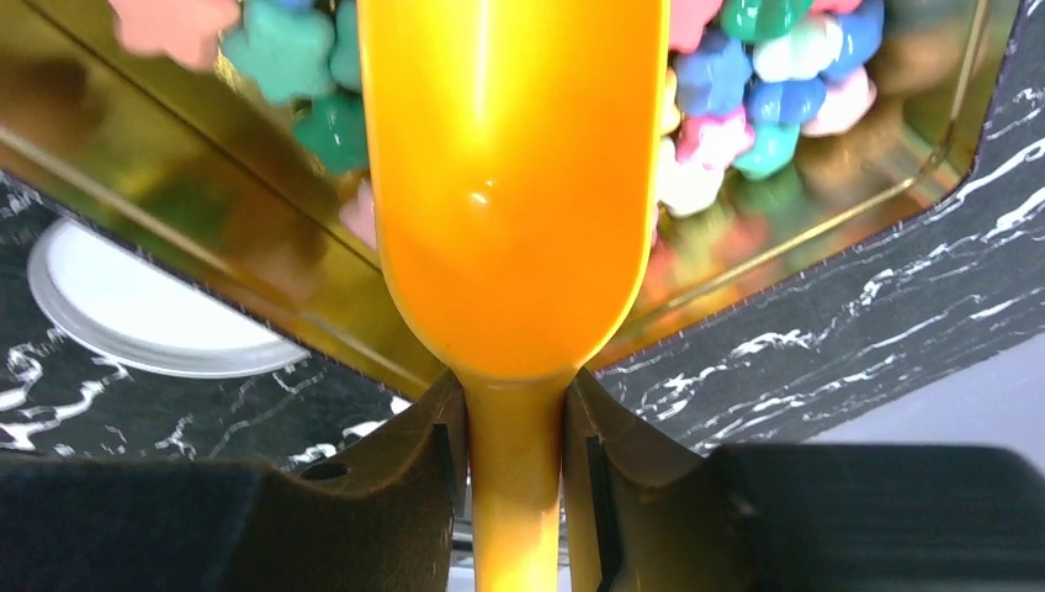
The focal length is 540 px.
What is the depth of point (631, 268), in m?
0.126
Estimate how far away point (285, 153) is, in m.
0.138
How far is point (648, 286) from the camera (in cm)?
18.1
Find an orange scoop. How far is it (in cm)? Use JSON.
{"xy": [512, 186], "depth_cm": 13.0}
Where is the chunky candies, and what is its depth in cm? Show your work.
Position in the image: (740, 74)
Edge pixels: (708, 30), (719, 117)
Apparent span = √((719 - 708)² + (117 - 30)²) = 88 px
Physical span ≈ 2.3 cm
Distance = focal length × physical span / apparent span = 540 × 2.3 / 88 = 14.1 cm
